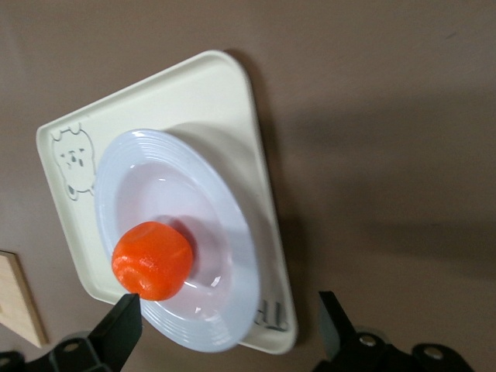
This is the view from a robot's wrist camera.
1. Is the closest approach of the TCP's axis to the orange within 5 cm?
no
2. How far are the fingers' ends from the plate near column 152, row 178, in cm? Reply in plain English.
Something like 18.1 cm.
3. Distance the end effector must still advance to come level with the orange, in cm? Reply in plain English.
8.8 cm.
